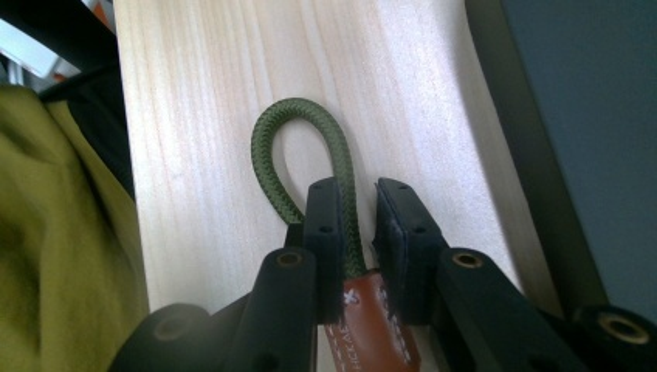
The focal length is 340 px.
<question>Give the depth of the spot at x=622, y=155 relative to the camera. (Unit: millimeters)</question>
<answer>around 102 mm</answer>
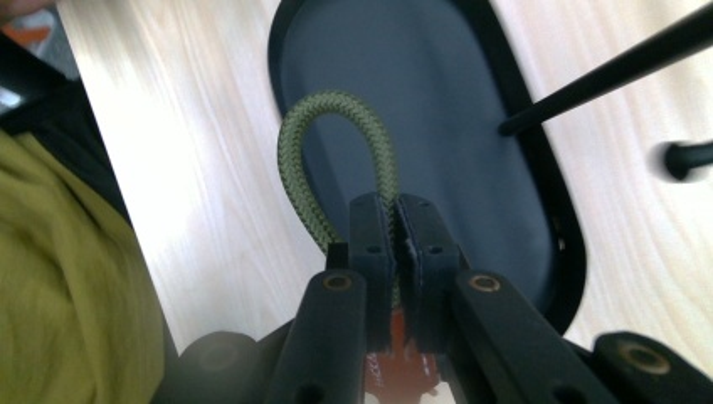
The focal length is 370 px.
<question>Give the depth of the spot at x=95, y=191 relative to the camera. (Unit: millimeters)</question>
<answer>around 340 mm</answer>
